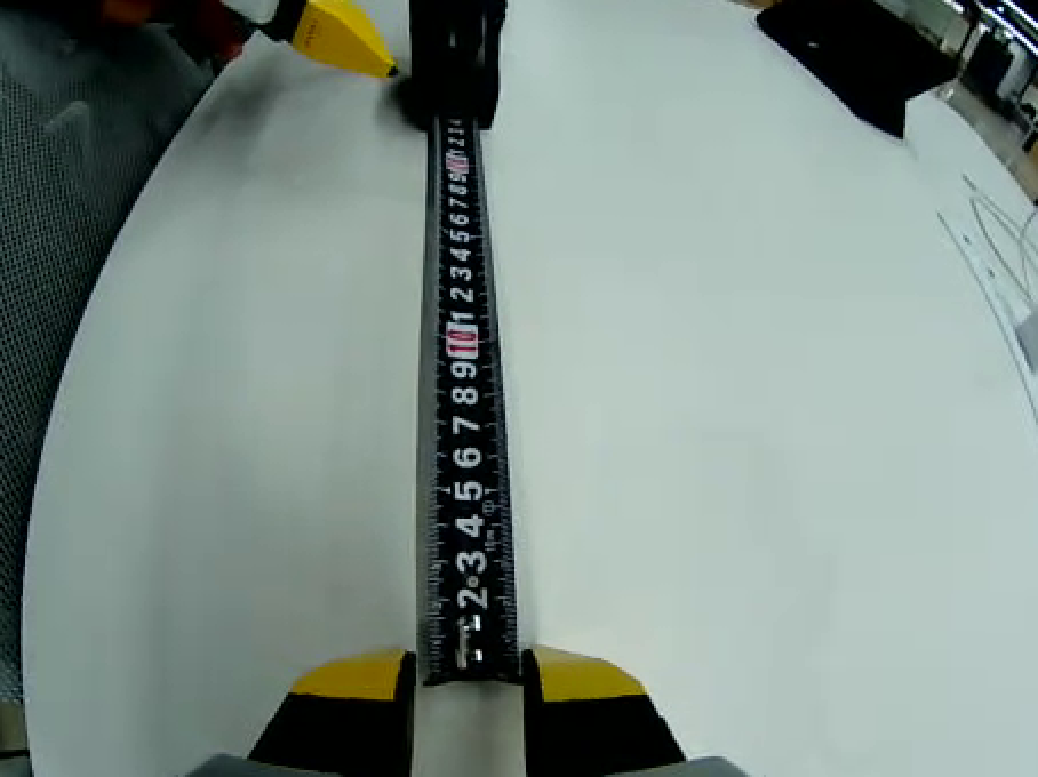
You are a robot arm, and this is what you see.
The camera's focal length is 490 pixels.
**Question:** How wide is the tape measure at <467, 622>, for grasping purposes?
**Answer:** My estimate is 2.3 centimeters.

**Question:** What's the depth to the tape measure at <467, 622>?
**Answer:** The tape measure at <467, 622> sits about 11.8 centimeters away.

